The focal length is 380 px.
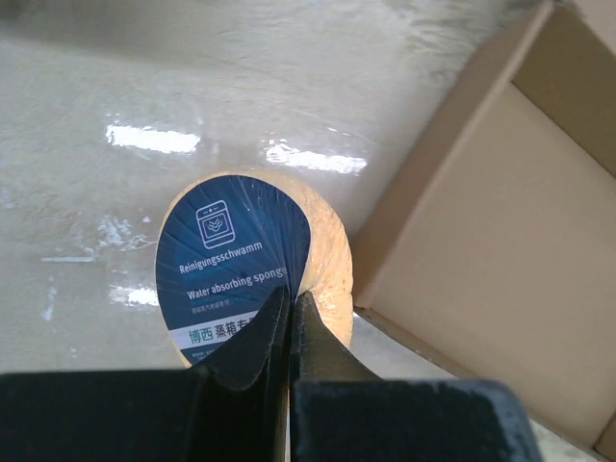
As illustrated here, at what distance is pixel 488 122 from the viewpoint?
0.818 ft

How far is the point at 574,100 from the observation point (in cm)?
23.3

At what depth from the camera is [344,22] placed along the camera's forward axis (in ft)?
0.734

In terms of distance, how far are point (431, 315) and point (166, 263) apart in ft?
0.586

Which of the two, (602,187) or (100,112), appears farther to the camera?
(602,187)

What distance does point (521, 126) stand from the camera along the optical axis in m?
0.255

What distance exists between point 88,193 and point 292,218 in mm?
131

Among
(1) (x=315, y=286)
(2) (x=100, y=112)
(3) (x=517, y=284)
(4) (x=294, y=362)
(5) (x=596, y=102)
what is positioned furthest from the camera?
(3) (x=517, y=284)

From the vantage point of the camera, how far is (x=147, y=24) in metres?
0.202

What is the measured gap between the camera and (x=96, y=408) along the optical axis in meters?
0.031

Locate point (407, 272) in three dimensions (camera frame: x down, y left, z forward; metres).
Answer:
(0.025, -0.062, 0.247)

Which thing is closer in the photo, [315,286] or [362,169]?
[315,286]

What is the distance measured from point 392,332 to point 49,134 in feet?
0.732

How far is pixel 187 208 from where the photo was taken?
151 millimetres

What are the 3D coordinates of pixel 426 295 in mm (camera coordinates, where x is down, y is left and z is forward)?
(42, -76, 252)

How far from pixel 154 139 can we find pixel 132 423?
20.4cm

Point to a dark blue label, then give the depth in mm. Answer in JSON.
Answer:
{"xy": [241, 249], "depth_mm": 144}

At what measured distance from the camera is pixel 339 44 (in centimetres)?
22.4
